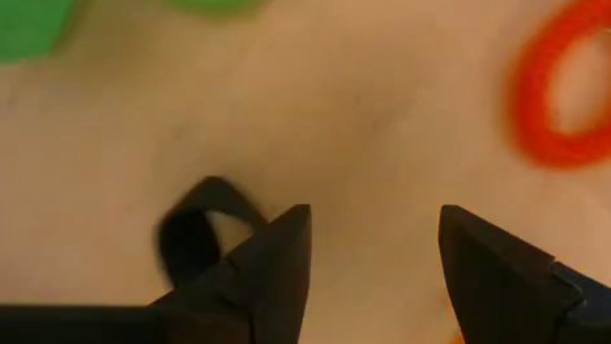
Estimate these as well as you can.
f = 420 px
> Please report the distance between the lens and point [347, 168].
Approximately 129 millimetres
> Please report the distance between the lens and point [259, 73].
Approximately 126 millimetres
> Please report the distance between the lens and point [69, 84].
Approximately 130 millimetres
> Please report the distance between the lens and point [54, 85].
Approximately 130 millimetres
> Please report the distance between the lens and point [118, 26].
Approximately 127 millimetres
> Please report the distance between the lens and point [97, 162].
Approximately 132 millimetres
